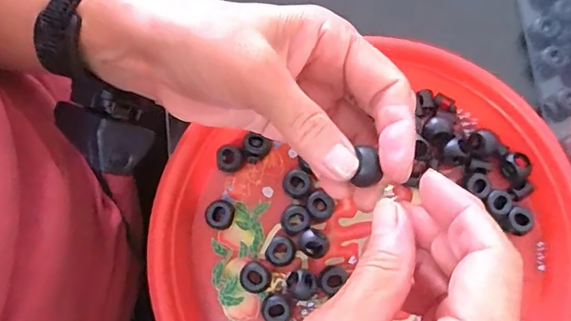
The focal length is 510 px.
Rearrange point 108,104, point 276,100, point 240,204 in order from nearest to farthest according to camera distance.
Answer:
point 276,100
point 108,104
point 240,204

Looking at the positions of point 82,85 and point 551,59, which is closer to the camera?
point 82,85

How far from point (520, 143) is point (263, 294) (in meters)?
0.177

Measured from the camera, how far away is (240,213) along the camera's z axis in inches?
12.17

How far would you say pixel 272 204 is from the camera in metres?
0.312

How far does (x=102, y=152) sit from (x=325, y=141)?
133mm

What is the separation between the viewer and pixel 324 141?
0.211 metres

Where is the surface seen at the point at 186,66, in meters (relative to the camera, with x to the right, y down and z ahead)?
(-0.041, -0.040, 0.215)

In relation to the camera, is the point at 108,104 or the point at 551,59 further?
the point at 551,59

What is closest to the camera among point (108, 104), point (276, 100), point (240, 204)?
point (276, 100)

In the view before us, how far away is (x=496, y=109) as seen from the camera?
1.000 feet

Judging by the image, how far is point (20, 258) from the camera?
11.41 inches

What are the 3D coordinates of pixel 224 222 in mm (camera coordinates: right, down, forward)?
(-36, 36, 298)

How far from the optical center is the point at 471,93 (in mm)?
308

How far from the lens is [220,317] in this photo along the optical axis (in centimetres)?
29.5

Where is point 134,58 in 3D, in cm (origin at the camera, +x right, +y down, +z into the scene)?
(-7.1, -4.8, 24.2)

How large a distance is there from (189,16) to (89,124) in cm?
9.9

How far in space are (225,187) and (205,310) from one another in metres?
0.072

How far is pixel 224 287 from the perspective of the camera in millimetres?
301

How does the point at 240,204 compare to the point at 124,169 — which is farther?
the point at 240,204

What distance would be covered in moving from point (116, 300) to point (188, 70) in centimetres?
24.1

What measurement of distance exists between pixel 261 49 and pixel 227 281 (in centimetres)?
14.9

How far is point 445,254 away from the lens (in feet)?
0.628
